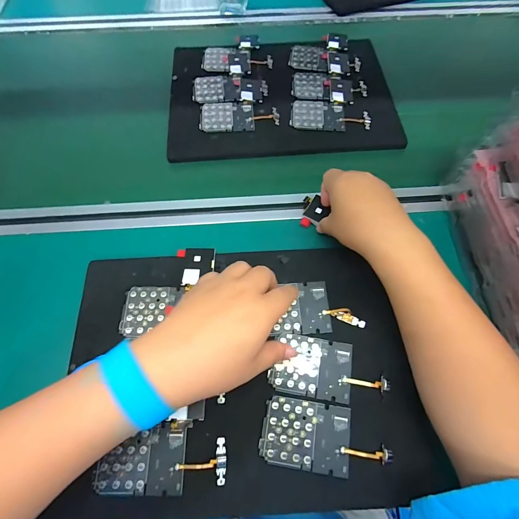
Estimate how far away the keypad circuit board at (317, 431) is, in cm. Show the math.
Edges: (262, 427), (392, 452)
Actual size ≈ 12.3 cm
Size in the image = sqrt((392 - 262)^2 + (452 - 427)^2) = 132 px
Focal length ≈ 290 px
Distance = focal length * actual size / size in the image = 290 * 12.3 / 132 = 27.0 cm
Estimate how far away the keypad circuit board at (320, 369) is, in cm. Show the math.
Edges: (269, 369), (387, 390)
Actual size ≈ 12.1 cm
Size in the image = sqrt((387 - 269)^2 + (390 - 369)^2) = 120 px
Distance = focal length * actual size / size in the image = 290 * 12.1 / 120 = 29.2 cm
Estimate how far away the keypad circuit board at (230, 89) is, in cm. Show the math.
Edges: (192, 90), (267, 88)
Actual size ≈ 12.0 cm
Size in the image = sqrt((267 - 192)^2 + (90 - 88)^2) = 75 px
Distance = focal length * actual size / size in the image = 290 * 12.0 / 75 = 46.4 cm
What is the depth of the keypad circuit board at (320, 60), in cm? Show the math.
Edges: (289, 56), (360, 65)
Actual size ≈ 12.0 cm
Size in the image = sqrt((360 - 289)^2 + (65 - 56)^2) = 72 px
Distance = focal length * actual size / size in the image = 290 * 12.0 / 72 = 48.3 cm
